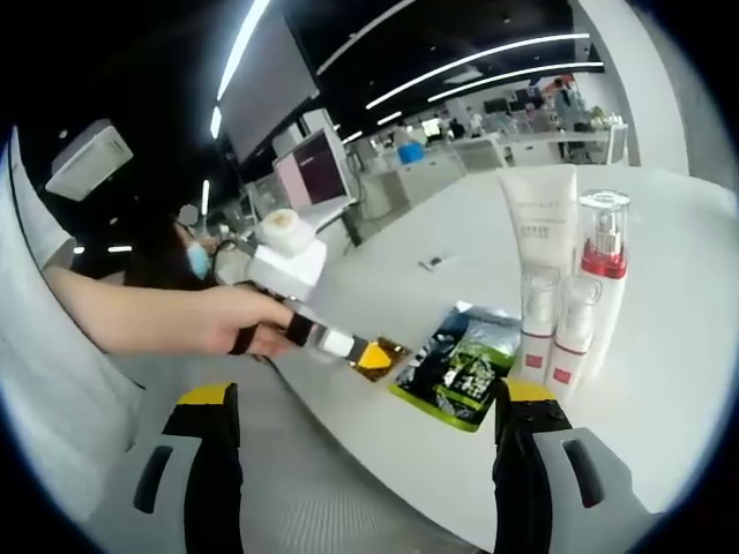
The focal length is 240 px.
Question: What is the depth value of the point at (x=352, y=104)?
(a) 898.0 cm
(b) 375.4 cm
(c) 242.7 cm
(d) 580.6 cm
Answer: b

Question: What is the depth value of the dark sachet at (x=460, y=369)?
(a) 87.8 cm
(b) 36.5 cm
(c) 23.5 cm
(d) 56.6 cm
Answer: c

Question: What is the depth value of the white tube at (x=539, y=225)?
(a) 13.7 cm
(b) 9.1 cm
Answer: a

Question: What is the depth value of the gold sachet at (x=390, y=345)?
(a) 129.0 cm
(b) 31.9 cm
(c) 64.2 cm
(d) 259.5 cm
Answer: b

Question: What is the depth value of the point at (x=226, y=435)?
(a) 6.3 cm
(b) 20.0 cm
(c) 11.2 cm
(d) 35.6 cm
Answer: a

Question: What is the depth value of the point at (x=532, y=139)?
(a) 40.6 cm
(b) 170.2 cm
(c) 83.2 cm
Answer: b

